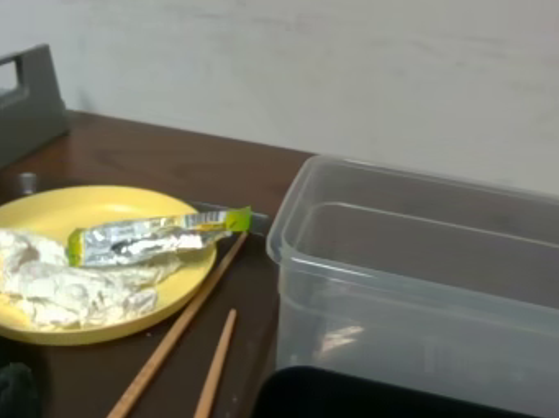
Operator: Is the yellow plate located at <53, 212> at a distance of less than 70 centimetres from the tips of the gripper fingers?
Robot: yep
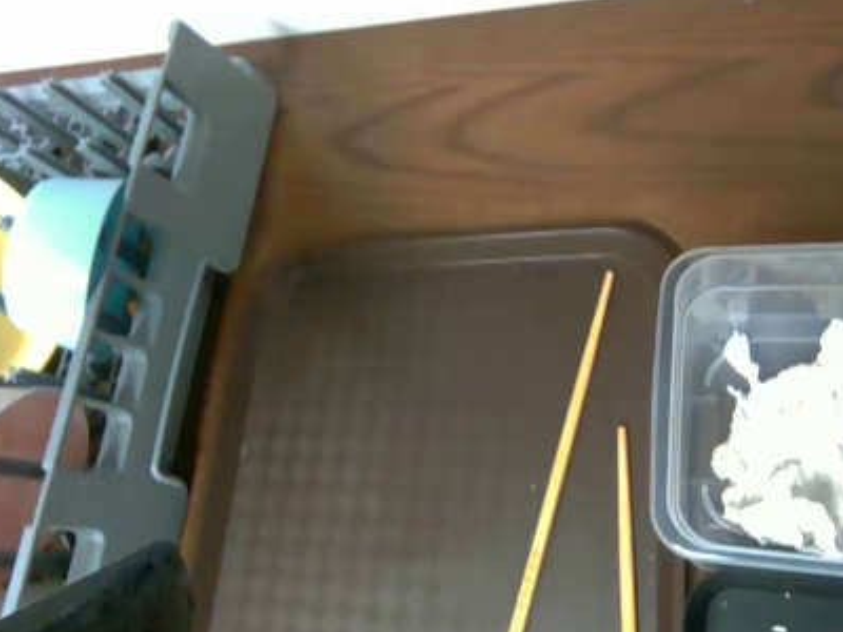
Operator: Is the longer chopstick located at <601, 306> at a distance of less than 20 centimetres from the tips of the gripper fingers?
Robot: nope
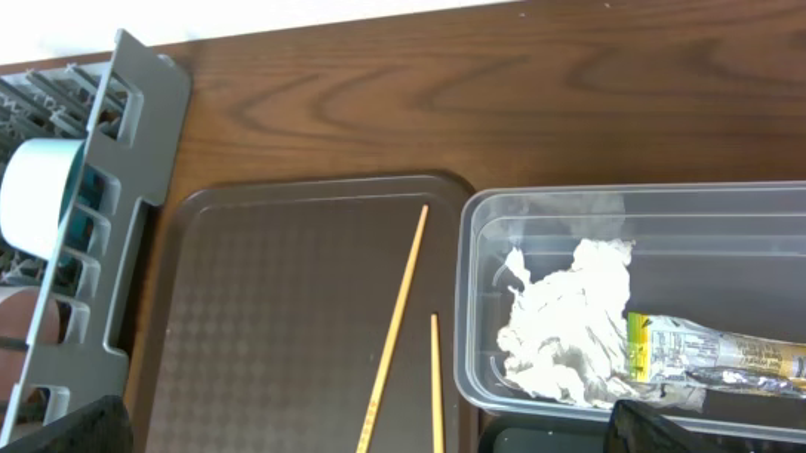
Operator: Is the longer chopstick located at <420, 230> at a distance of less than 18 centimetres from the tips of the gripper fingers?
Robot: nope
